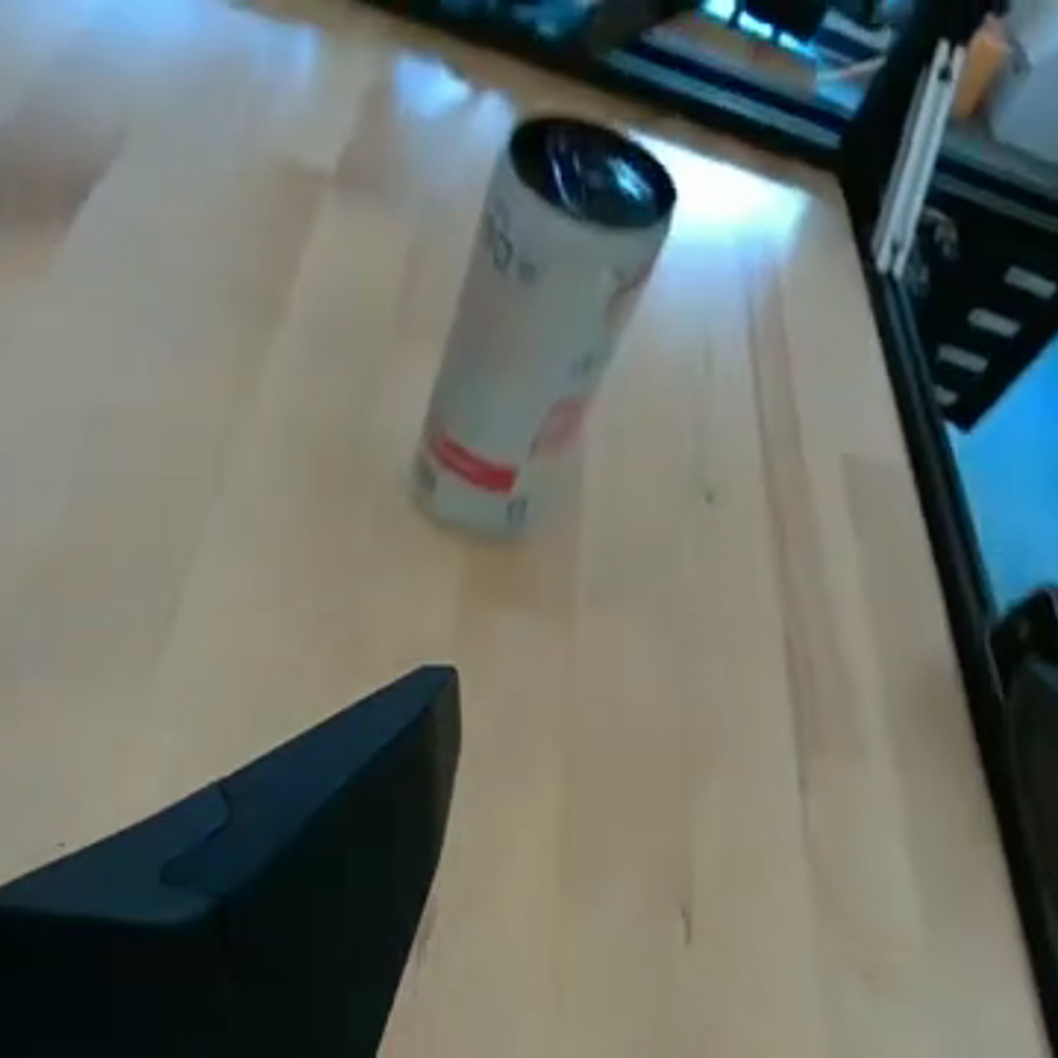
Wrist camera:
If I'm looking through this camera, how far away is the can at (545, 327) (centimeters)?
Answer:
about 30.3 cm
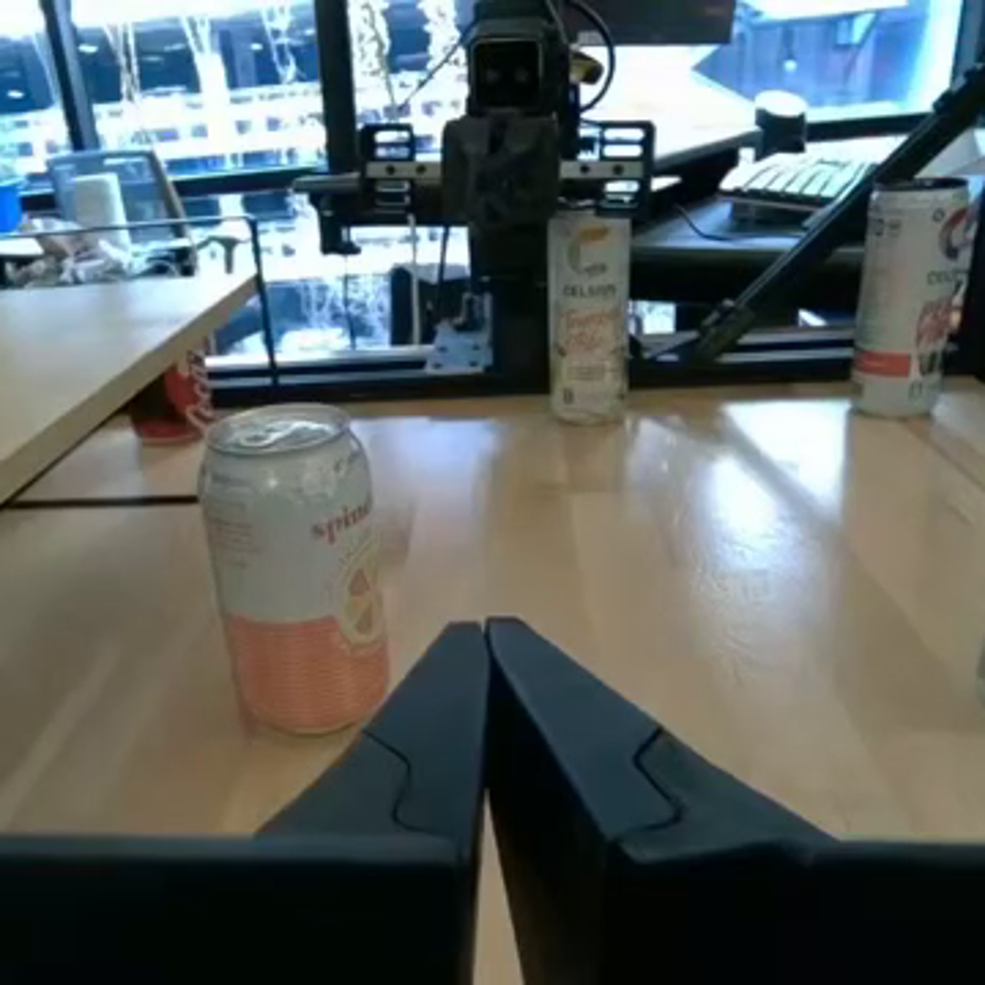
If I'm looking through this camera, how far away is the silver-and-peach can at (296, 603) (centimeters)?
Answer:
about 31.7 cm
